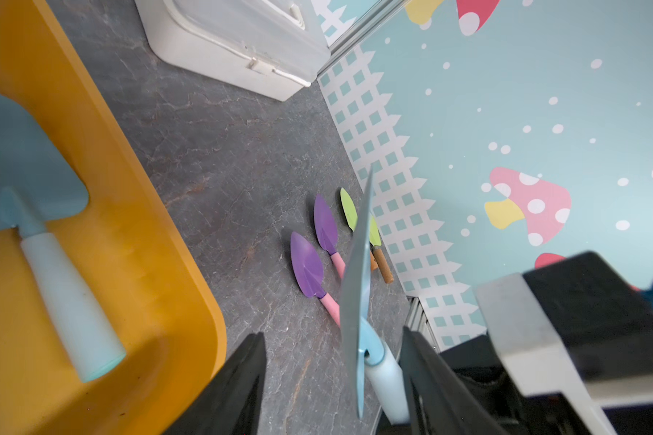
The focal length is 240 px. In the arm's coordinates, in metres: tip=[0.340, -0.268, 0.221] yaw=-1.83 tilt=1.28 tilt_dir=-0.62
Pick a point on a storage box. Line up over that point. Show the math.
Storage box: pixel (128, 226)
Where the gripper would land: (139, 378)
Offset right in the image: about -0.059 m
Offset up in the image: about 0.094 m
Image right, in the arm's axes = (cos(yaw), sin(yaw)) = (cos(-1.83), sin(-1.83)) = (-0.256, -0.967)
Image up, in the arm's axes = (-sin(yaw), cos(yaw)) = (0.967, -0.256)
Move = offset right * image right + offset up * image up = -0.059 * (-0.256, -0.967) + 0.094 * (0.967, -0.256) = (0.106, 0.033) m
Goal = tip + move = (0.340, -0.268) + (0.106, 0.033) = (0.446, -0.235) m
Length of the move = sqrt(0.106^2 + 0.033^2) = 0.111 m
Lined up before moving (within 0.02 m)? 0.111 >= 0.02, so no
